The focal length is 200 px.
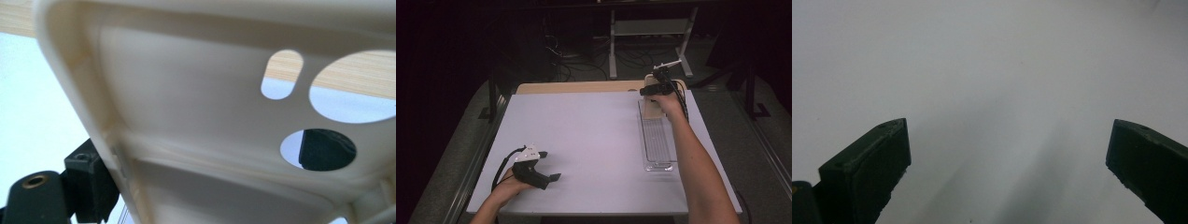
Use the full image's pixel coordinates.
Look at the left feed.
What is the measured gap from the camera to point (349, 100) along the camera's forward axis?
21.5 centimetres

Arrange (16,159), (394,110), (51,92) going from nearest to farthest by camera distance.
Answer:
(394,110) < (16,159) < (51,92)

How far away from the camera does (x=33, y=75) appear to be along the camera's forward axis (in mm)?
270

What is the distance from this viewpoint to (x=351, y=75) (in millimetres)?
228

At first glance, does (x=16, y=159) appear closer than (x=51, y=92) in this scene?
Yes

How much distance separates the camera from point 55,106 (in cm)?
24.6

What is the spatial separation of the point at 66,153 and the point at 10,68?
16.7cm

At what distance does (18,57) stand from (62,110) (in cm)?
12.6

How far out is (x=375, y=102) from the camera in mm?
211

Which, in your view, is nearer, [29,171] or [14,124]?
[29,171]

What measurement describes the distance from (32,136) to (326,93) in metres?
0.337

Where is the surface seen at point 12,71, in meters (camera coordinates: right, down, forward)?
(-0.254, -0.056, 0.277)

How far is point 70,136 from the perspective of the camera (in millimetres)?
228

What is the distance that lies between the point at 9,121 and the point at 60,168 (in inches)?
3.95

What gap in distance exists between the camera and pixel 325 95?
0.720 ft

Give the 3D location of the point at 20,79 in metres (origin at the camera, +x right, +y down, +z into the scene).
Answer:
(-0.237, -0.043, 0.270)

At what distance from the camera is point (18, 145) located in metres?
0.232
